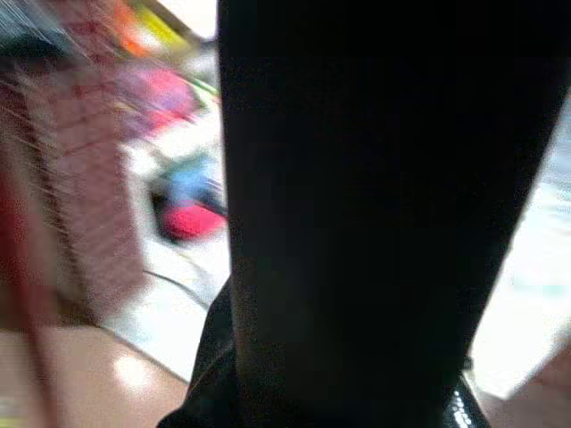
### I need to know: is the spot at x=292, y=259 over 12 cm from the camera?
No

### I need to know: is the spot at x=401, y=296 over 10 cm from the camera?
No

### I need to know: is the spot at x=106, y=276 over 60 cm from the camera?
Yes

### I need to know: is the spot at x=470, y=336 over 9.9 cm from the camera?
No

